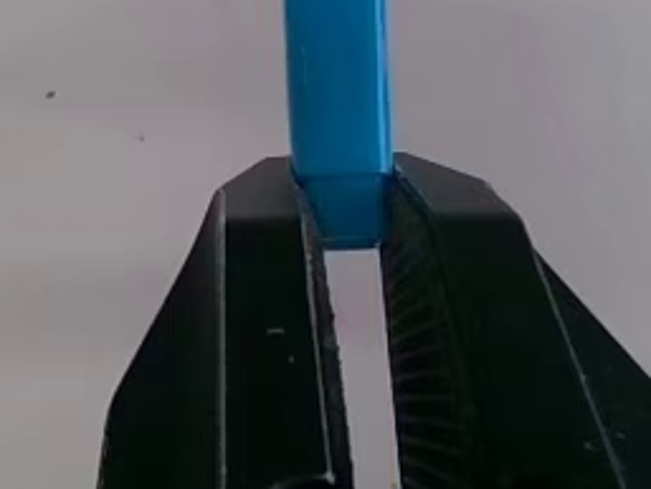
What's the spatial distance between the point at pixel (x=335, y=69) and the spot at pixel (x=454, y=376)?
4.1 centimetres
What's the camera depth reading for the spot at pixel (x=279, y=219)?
8.4 centimetres
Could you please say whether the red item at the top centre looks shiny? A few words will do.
It's blue, not red, and slightly shiny.
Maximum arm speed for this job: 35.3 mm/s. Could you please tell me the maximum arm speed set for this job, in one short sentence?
The maximum arm speed is 35.3 mm/s.
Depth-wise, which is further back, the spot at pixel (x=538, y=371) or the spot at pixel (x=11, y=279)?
The spot at pixel (x=11, y=279)
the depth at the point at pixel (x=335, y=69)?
10.0 centimetres
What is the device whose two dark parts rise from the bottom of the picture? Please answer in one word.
Gripper
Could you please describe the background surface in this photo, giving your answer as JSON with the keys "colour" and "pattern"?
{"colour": "pale grey", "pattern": "mostly plain"}
